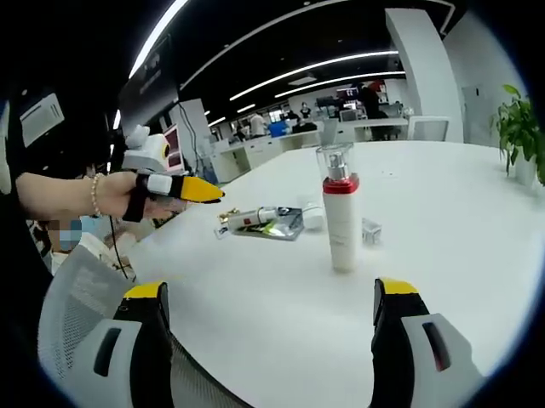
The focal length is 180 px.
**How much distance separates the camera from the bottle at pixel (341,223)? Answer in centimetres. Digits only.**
19.3

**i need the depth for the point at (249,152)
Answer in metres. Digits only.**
3.101

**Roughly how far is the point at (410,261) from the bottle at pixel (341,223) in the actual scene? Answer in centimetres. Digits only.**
13.4

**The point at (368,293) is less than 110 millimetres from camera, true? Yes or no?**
No.

